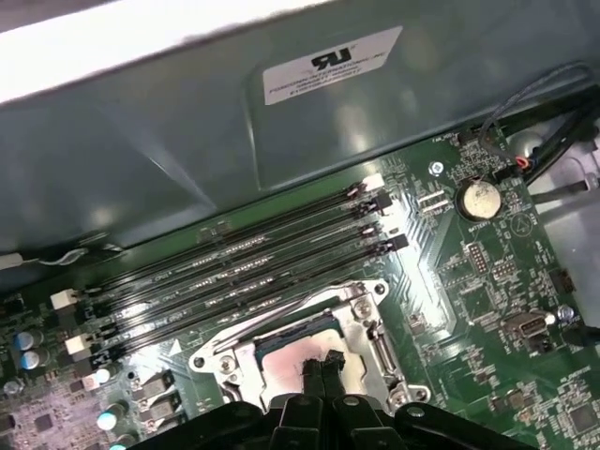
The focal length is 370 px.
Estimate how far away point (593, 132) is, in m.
0.218
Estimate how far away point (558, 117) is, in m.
0.222
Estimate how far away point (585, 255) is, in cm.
21.4
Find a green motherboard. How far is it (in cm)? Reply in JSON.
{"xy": [122, 347], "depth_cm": 17.5}
